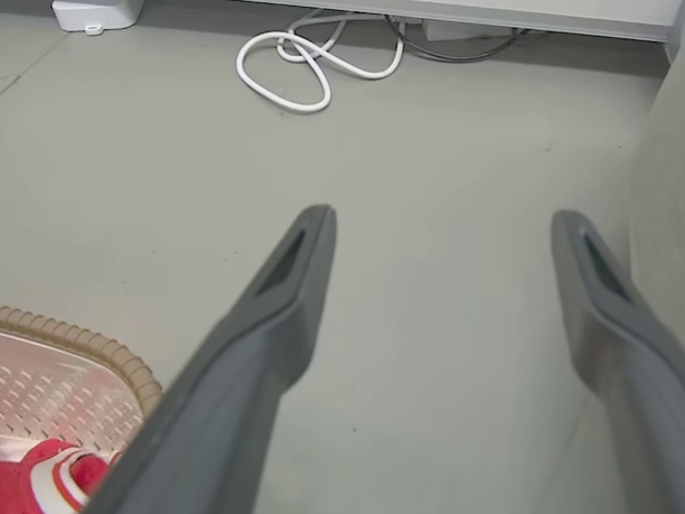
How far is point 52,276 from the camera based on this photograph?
1.660 feet

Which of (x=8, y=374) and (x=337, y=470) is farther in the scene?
(x=337, y=470)

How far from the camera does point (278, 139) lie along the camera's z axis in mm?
580

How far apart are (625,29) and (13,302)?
63.3cm

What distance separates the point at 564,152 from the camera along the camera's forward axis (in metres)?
0.533

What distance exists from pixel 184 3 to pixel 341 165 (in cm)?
38.7

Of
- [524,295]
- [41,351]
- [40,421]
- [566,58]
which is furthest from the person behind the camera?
[566,58]

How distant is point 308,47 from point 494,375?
0.439 meters

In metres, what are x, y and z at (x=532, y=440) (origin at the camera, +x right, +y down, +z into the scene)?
(0.131, 0.129, 0.378)

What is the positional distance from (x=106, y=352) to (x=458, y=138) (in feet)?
1.308

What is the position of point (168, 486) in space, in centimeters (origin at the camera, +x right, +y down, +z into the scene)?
(-1.8, 2.4, 6.6)

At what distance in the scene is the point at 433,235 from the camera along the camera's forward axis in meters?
0.489

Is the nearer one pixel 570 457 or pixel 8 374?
pixel 8 374

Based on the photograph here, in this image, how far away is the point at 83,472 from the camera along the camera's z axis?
324 mm

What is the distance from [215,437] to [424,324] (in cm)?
37.9

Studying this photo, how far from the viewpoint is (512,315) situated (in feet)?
1.426

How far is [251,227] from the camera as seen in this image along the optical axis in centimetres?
51.5

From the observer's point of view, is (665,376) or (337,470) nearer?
(665,376)

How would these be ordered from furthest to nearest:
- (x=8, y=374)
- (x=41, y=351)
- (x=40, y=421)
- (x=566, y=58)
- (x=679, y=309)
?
(x=566, y=58), (x=40, y=421), (x=8, y=374), (x=41, y=351), (x=679, y=309)

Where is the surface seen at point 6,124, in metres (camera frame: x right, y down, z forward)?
(-0.353, -0.142, 0.630)

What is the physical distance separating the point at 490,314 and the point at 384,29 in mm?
426

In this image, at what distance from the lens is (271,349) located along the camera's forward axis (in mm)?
82

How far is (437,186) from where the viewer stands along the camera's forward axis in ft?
1.713
